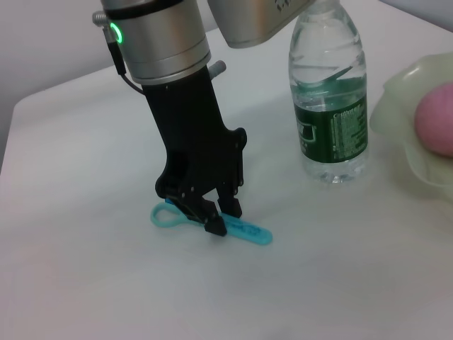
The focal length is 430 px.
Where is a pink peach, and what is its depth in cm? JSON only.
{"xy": [438, 117], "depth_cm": 35.4}
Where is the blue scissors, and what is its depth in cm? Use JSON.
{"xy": [249, 231], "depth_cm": 35.9}
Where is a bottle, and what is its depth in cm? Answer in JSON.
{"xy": [329, 120], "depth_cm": 34.1}
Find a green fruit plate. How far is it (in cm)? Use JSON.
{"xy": [403, 142], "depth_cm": 33.6}
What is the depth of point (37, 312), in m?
0.354
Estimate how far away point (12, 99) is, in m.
0.706
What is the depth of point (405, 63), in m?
0.516
